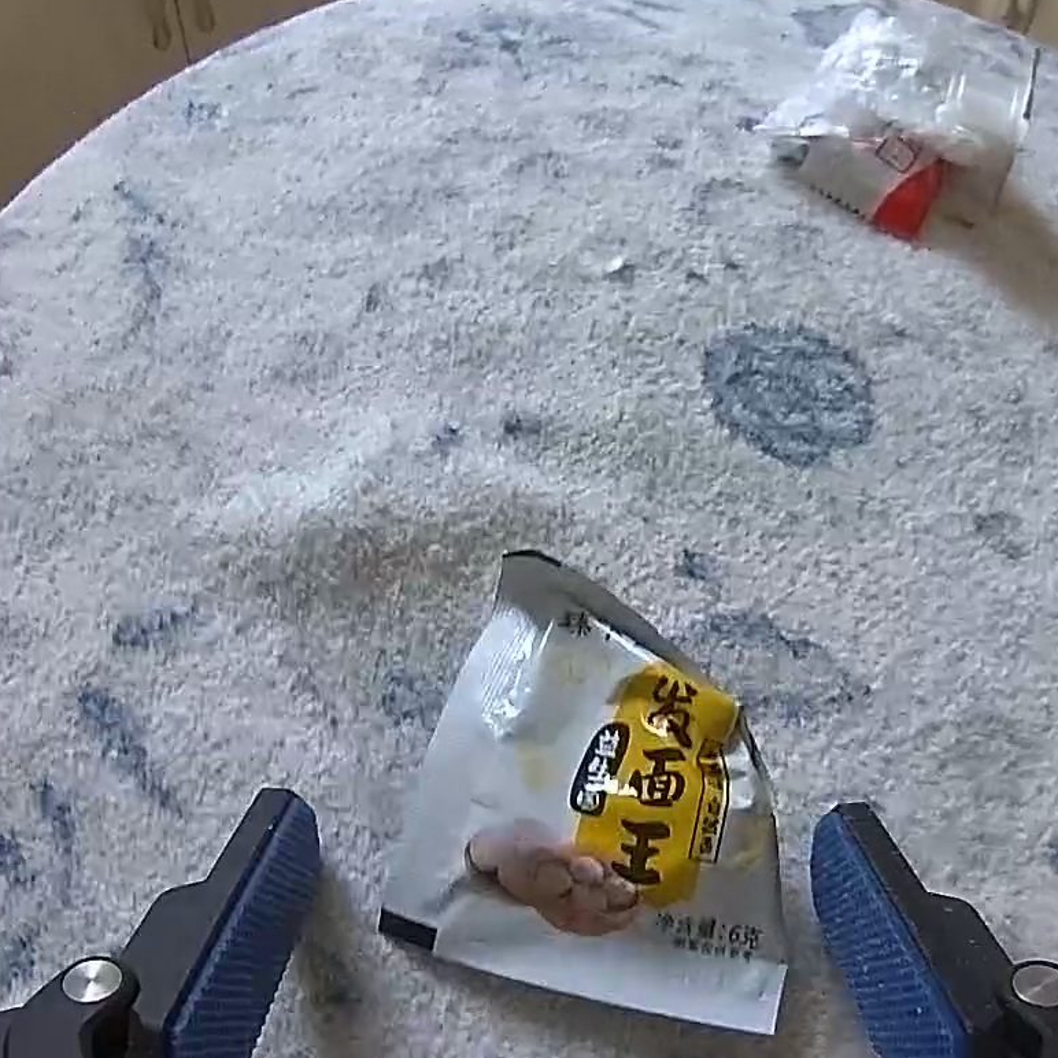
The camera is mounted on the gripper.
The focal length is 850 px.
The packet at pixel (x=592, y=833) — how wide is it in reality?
52 mm
